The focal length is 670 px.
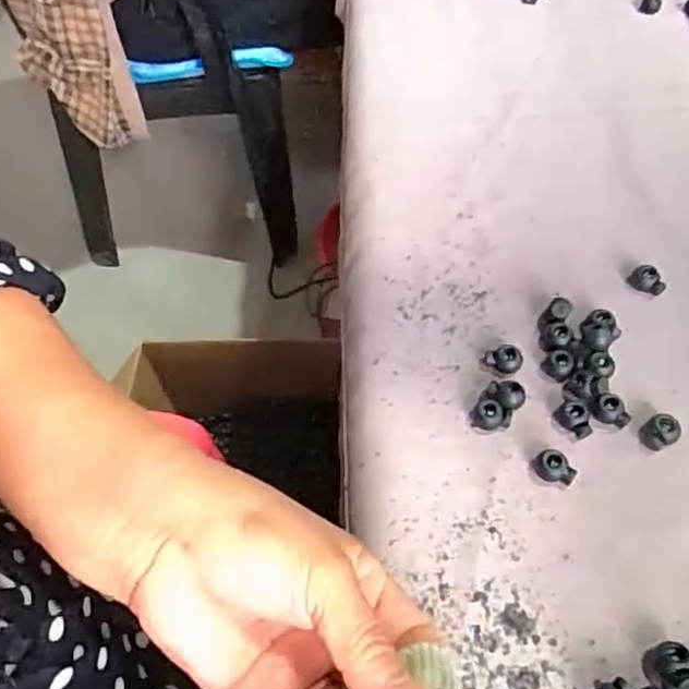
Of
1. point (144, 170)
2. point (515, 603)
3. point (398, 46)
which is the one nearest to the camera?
point (515, 603)

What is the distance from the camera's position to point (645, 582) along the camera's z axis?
1.013 ft

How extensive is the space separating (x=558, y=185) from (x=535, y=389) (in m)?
0.168

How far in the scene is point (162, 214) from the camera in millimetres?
1380

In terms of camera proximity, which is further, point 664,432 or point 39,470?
point 664,432

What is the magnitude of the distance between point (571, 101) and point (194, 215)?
1002 mm

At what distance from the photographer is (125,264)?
1165 millimetres

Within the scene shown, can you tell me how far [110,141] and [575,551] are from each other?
2.782 feet

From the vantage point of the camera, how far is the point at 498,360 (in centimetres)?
36.5

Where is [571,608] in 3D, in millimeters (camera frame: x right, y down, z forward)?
(101, 118, 301)

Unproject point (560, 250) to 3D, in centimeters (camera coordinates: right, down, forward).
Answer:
(13.7, -6.0, 42.5)

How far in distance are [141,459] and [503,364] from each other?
0.657 ft

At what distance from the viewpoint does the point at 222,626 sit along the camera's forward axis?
241 millimetres

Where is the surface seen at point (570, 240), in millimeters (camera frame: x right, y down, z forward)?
(144, -66, 429)

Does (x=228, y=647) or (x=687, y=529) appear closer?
(x=228, y=647)

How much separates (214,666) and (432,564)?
0.113 meters

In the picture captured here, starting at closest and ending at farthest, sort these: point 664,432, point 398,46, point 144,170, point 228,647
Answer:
point 228,647 → point 664,432 → point 398,46 → point 144,170

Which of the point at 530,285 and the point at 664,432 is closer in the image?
the point at 664,432

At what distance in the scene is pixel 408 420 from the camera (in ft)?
1.158

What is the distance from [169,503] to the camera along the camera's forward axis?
236mm

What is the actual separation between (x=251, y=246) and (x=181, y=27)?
576 mm

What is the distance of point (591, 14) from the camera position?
0.576m

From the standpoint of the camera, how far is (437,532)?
0.321m
